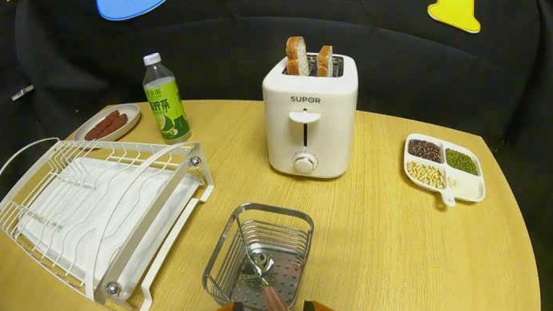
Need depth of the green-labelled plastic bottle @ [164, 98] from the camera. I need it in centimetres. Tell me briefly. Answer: Measured from the camera, the green-labelled plastic bottle @ [164, 98] is 43.7 centimetres away.
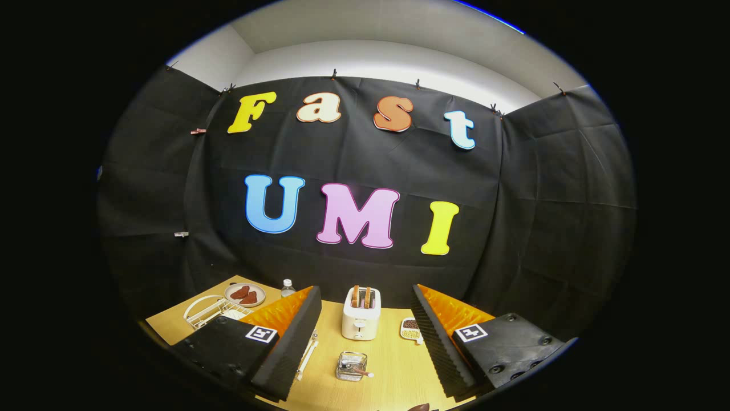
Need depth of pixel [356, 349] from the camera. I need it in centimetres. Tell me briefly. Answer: Measured from the camera, pixel [356, 349] is 47.2 centimetres away.
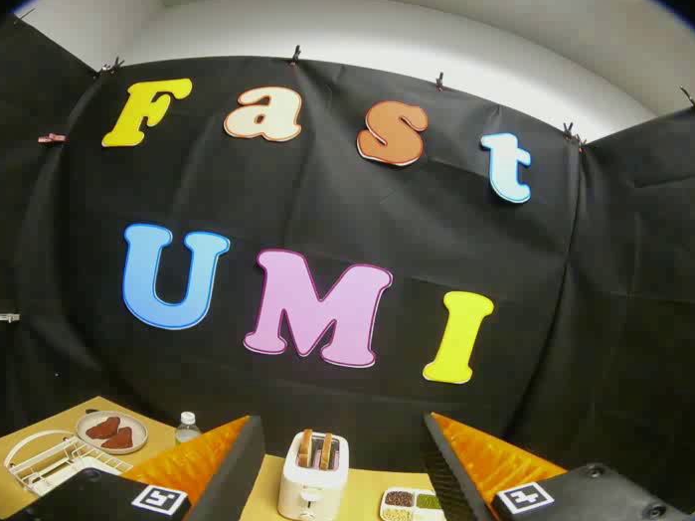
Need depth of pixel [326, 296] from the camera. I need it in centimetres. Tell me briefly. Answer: Measured from the camera, pixel [326, 296] is 83.2 centimetres away.
